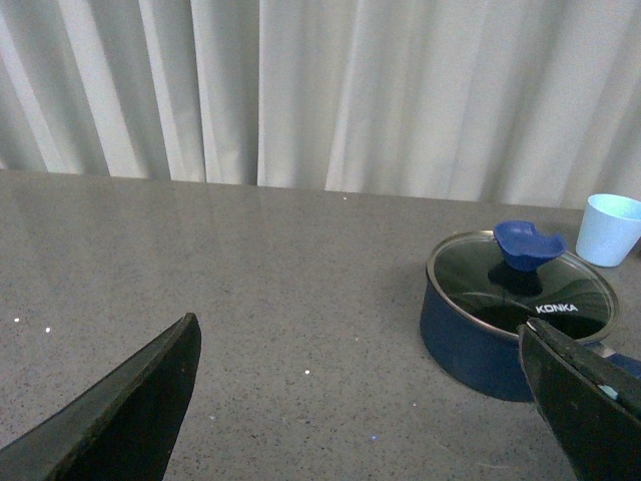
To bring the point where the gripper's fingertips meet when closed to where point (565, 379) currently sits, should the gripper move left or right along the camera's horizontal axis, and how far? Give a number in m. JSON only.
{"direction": "right", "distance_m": 0.043}

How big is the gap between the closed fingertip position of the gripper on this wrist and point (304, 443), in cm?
26.5

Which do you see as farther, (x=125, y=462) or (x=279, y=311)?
(x=279, y=311)

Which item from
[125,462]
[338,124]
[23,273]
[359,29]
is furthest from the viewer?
[338,124]

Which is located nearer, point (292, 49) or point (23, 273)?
point (23, 273)

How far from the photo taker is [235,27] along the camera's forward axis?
2.065 feet

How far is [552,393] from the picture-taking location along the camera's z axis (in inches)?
3.47

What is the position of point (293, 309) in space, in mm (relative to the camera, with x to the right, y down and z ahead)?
(-30, 73, 466)

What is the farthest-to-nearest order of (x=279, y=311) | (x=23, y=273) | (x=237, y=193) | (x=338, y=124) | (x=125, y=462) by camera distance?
(x=237, y=193), (x=338, y=124), (x=23, y=273), (x=279, y=311), (x=125, y=462)

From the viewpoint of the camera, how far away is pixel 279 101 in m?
0.667

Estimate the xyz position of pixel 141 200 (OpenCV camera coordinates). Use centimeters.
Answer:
(-31.7, -8.2, 71.0)

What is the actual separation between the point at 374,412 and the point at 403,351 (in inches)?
3.24

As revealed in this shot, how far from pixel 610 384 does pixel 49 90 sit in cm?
88.1

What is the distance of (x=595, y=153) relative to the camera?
674mm

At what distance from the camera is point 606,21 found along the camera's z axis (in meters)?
0.544

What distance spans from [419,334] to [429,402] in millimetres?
88

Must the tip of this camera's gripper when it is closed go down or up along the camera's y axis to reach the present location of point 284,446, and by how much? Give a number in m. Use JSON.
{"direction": "down", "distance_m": 0.141}

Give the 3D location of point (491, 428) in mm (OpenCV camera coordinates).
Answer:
(148, 157, 342)

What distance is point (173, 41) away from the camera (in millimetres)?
630

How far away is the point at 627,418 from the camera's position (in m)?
0.070

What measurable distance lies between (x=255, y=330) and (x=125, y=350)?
0.134 meters

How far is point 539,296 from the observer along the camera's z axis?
358mm

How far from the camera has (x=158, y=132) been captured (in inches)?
29.23

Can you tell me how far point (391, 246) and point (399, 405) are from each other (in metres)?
0.273

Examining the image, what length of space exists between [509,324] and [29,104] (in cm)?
83.1

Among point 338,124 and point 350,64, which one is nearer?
point 350,64

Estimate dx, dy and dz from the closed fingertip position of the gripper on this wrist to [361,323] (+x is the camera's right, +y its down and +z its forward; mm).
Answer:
(37, 64, 345)
